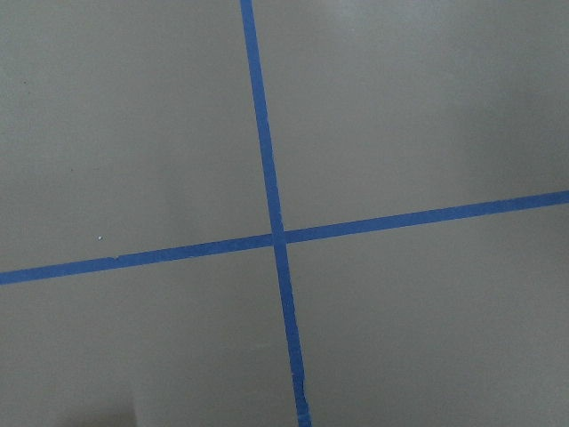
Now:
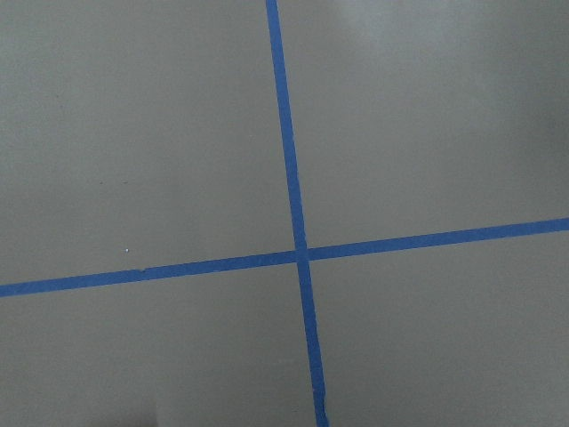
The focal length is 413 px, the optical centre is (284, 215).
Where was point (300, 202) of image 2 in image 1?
[276, 184]
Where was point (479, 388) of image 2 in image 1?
[460, 368]
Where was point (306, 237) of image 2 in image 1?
[282, 220]
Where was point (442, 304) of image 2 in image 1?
[421, 284]
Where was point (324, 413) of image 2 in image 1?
[304, 397]
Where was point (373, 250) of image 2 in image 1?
[351, 231]
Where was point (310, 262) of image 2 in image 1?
[287, 245]
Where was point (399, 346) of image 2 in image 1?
[379, 328]
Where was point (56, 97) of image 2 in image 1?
[24, 83]
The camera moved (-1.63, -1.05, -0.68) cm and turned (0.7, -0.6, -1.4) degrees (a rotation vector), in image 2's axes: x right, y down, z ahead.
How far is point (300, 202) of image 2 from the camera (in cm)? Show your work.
Same point in image 1: (276, 184)
Lens distortion: small
Corrected for the turn = (276, 184) rotated by (-0.7, 0.6, 1.4) degrees = (281, 189)
Disparity in x = 281 - 300 = -19 px
Pixels from centre = 281 - 284 = -3 px
Depth = (focal length × move right - pixels from centre × move ahead) / disparity = (413 × (-1.63) - (-3) × (-0.68)) / (-19) = (-673.19 - 2.04) / (-19) = -675.23 / (-19) = 35.5 cm
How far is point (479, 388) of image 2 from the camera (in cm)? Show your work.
Same point in image 1: (460, 368)
Lens distortion: small
Corrected for the turn = (460, 368) rotated by (-0.7, 0.6, 1.4) degrees = (462, 379)
Disparity in x = 462 - 479 = -17 px
Pixels from centre = 462 - 284 = 178 px
Depth = (focal length × move right - pixels from centre × move ahead) / disparity = (413 × (-1.63) - 178 × (-0.68)) / (-17) = (-673.19 - (-121.04)) / (-17) = -552.15 / (-17) = 32.5 cm
